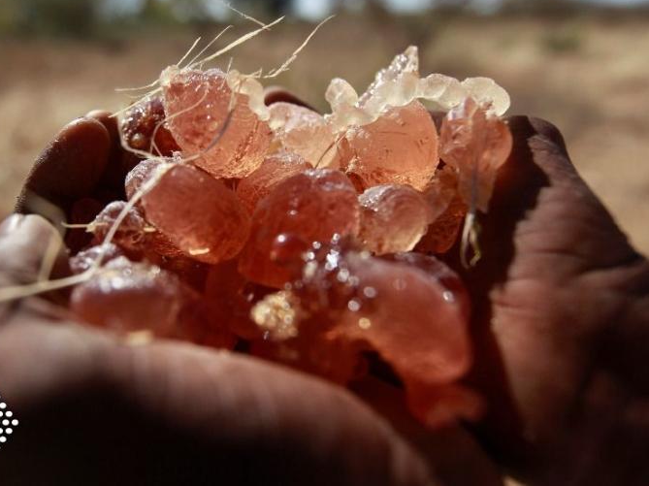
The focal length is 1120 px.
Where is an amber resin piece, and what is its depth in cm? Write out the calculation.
Pixel: (398, 323)
Edge pixels: (320, 251), (479, 403)
Size in pixels = sqrt((479 - 320)^2 + (403 - 251)^2) = 220 px
Actual size: about 4.2 cm
Distance = focal length * actual size / size in pixels = 1120 * 4.2 / 220 = 21.4 cm
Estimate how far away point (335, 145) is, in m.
0.28
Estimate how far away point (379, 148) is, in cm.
27.4
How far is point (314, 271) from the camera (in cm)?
22.2
